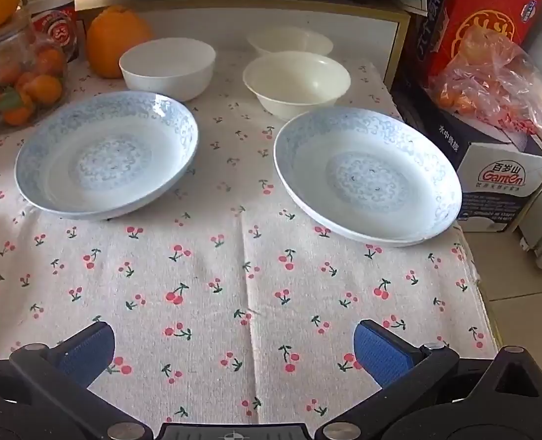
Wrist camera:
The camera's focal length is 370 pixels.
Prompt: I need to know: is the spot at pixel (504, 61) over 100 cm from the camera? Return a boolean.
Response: False

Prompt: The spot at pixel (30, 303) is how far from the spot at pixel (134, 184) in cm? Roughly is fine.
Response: 14 cm.

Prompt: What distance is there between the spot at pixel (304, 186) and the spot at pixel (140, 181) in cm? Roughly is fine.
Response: 15 cm.

